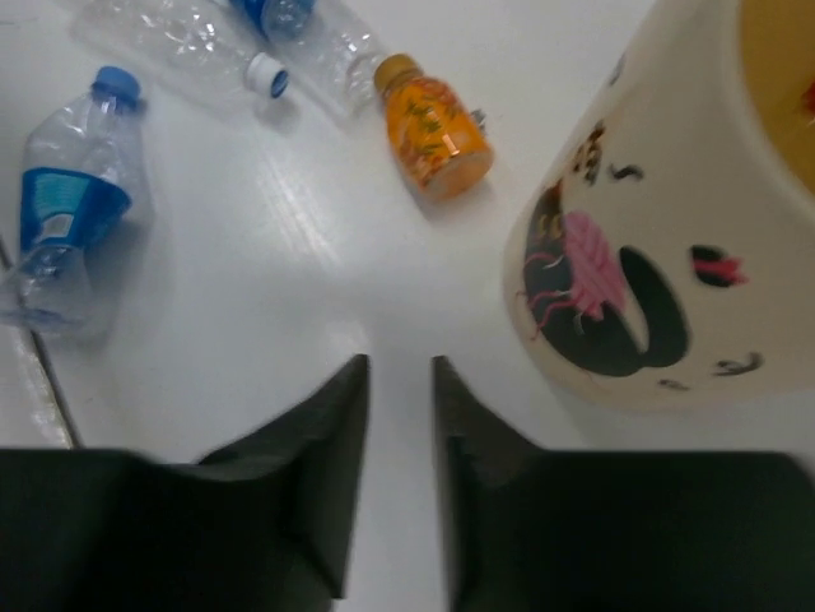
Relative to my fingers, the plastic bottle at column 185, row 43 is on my left.
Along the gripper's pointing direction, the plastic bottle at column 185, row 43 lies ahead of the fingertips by 36.8 cm.
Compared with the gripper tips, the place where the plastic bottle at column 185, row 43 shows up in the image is higher.
